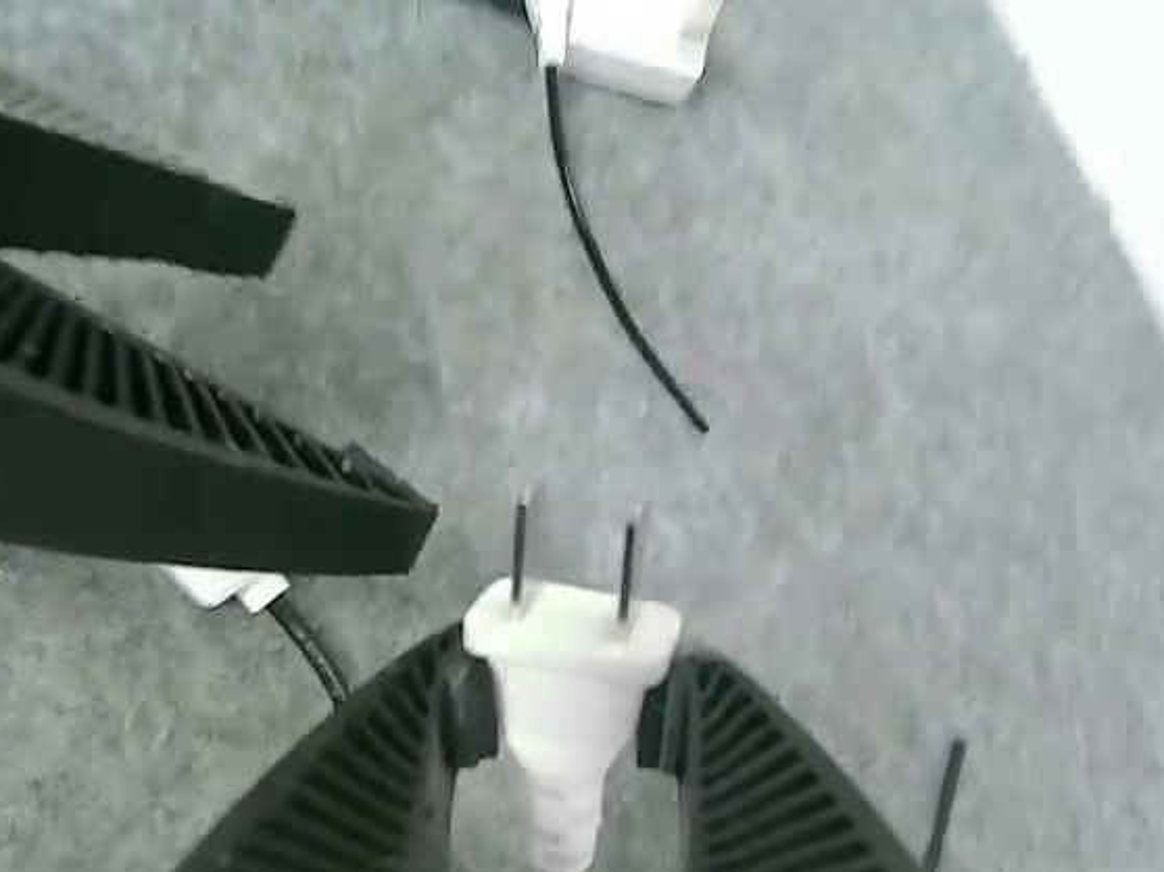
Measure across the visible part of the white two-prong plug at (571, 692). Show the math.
Actual size ≈ 2.1 cm
Endpoints: (469, 652), (636, 718)
Size in the image = sqrt((636 - 469)^2 + (718 - 652)^2) = 180 px
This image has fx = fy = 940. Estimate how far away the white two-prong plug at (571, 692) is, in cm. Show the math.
Depth = focal length * actual size / size in the image = 940 * 2.1 / 180 = 11.0 cm
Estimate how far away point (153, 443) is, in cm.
9.6
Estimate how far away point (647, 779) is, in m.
0.293
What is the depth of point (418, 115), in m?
0.293
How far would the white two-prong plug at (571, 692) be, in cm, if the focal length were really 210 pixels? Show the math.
Depth = focal length * actual size / size in the image = 210 * 2.1 / 180 = 2.5 cm
